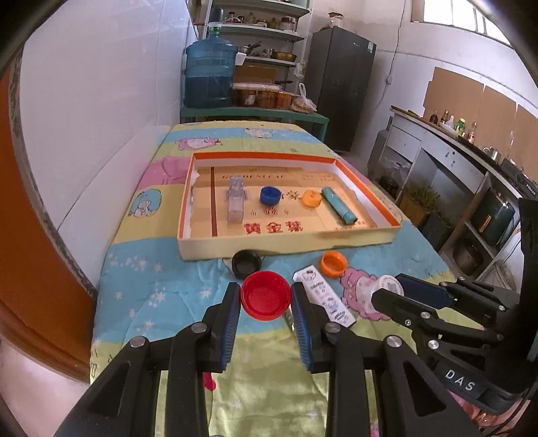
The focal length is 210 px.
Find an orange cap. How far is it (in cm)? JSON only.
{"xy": [333, 263], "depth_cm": 22.8}
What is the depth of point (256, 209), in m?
0.28
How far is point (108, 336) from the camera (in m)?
0.13
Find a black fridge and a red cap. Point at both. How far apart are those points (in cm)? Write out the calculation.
Black fridge: pixel (344, 81), depth ≈ 155.6 cm
Red cap: pixel (266, 293), depth ≈ 12.3 cm
Difference in the image plane ≈ 178.6 cm
Depth difference = 155.6 - 12.3 = 143.3 cm
Distance = √(difference in the image plane² + depth difference²) = √(178.6² + 143.3²) = 229.0 cm
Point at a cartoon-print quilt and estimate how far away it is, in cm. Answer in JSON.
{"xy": [152, 293], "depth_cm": 17.3}
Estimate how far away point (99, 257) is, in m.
0.18
